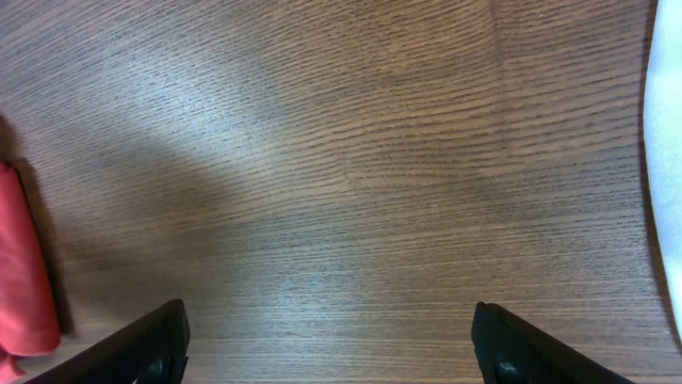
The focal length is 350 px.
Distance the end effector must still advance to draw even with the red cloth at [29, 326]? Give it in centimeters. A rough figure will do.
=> Projected onto the approach axis, the distance from the fingertips to the red cloth at [29, 326] comes to 12 centimeters.
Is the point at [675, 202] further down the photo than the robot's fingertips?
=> No.
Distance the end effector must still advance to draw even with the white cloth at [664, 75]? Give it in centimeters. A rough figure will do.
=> Projected onto the approach axis, the distance from the fingertips to the white cloth at [664, 75] comes to 6 centimeters.
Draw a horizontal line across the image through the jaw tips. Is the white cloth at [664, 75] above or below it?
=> The white cloth at [664, 75] appears above the jaw tips in the image.
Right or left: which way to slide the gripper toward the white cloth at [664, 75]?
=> To bring the tool in line with the white cloth at [664, 75], nudge it right.
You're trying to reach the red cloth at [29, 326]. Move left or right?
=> The red cloth at [29, 326] is positioned to the gripper's left.
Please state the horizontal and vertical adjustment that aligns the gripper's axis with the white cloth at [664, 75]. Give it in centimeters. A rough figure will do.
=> The in-plane displacement from the gripper axis to the white cloth at [664, 75] amounts to 12 centimeters right and 6 centimeters up.
